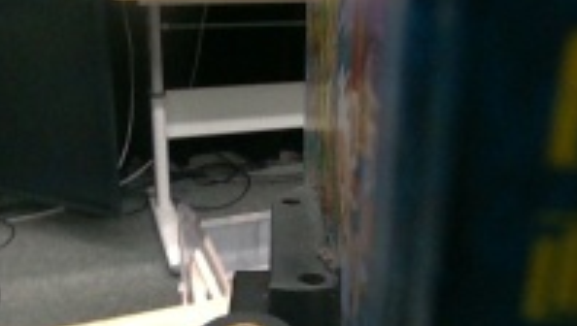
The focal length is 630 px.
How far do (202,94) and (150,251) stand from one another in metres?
0.497

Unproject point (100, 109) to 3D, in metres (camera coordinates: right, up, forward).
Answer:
(-0.475, 0.134, 1.607)

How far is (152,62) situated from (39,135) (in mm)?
366

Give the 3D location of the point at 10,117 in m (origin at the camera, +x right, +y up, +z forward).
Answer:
(-0.761, 0.122, 1.735)

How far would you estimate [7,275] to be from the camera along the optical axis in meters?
1.657

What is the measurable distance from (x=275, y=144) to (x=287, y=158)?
70mm

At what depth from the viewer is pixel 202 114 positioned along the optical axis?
1938 mm

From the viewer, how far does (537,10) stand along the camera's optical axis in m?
0.038

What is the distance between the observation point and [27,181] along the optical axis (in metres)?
1.810

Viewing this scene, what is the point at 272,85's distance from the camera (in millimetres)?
2001

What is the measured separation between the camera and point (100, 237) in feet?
6.063

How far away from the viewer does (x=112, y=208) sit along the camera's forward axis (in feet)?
5.693

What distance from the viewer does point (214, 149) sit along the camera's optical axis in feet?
7.684

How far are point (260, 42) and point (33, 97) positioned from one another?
0.700 metres

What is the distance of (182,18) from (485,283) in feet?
6.319

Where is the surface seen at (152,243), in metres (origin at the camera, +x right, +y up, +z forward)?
(-0.393, -0.234, 1.825)

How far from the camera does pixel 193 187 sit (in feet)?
7.060
